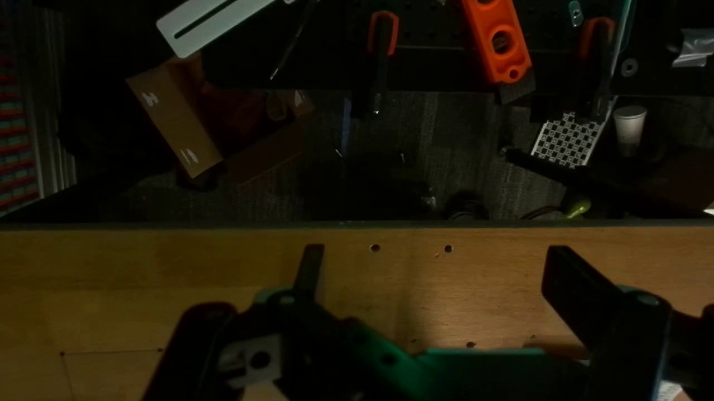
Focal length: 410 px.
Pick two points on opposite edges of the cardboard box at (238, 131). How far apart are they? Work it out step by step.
Physical size: about 41.3 cm
Opposite edges: (135, 95), (299, 153)
Apparent size = sqrt((299 - 135)^2 + (153 - 95)^2) = 174 px
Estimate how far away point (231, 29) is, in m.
0.420
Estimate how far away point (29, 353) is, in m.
0.445
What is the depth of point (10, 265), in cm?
40.9
